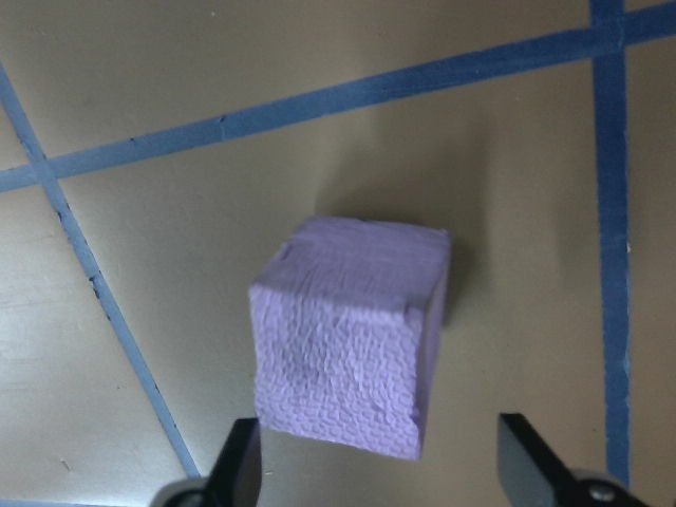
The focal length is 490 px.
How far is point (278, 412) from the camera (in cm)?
16.5
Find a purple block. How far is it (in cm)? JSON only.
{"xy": [349, 298], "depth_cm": 14.6}
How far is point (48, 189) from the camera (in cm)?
23.0
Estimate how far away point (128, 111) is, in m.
0.203
